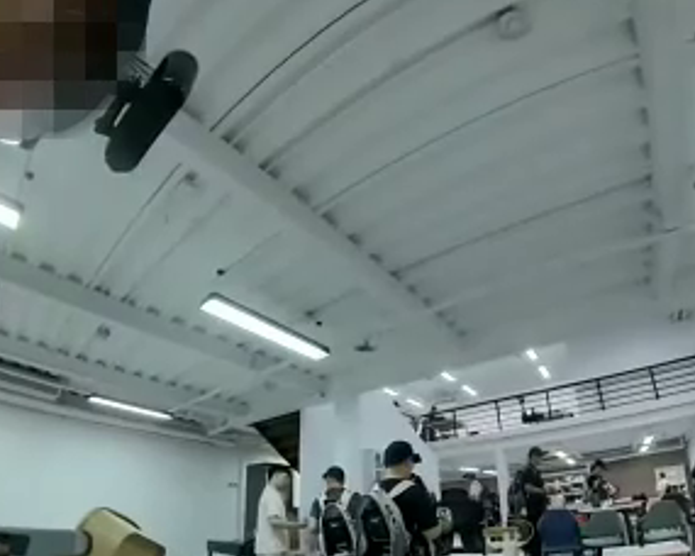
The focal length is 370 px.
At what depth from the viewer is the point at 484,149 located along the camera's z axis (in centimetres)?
187.4

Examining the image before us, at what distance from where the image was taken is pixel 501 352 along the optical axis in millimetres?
3176

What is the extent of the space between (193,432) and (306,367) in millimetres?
2156

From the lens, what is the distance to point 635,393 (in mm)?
3517

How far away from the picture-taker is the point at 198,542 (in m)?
4.142

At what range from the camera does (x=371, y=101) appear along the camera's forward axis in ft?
5.618

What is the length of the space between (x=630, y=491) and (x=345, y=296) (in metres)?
4.494

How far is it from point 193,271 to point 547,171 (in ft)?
7.903

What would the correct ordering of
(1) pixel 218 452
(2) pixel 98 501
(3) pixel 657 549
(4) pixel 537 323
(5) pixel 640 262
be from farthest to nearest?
(1) pixel 218 452 → (2) pixel 98 501 → (4) pixel 537 323 → (5) pixel 640 262 → (3) pixel 657 549

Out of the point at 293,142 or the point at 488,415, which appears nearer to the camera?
the point at 293,142

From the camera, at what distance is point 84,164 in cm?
190.9

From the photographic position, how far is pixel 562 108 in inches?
63.83

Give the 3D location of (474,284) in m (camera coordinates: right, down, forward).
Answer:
(0.973, 0.019, 2.796)

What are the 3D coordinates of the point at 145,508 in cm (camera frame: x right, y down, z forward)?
(-283.8, 286.4, 402.9)

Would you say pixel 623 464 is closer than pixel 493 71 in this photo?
No

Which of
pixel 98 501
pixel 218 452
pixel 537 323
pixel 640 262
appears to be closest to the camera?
pixel 640 262

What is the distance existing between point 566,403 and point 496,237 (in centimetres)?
291.9

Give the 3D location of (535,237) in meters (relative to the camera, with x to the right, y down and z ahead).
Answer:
(1.233, -0.318, 2.345)

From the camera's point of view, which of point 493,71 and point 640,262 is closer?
point 493,71

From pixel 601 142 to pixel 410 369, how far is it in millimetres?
2602

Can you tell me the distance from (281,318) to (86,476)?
3537mm

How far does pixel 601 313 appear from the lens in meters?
2.732

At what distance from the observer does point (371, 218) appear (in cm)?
230.6
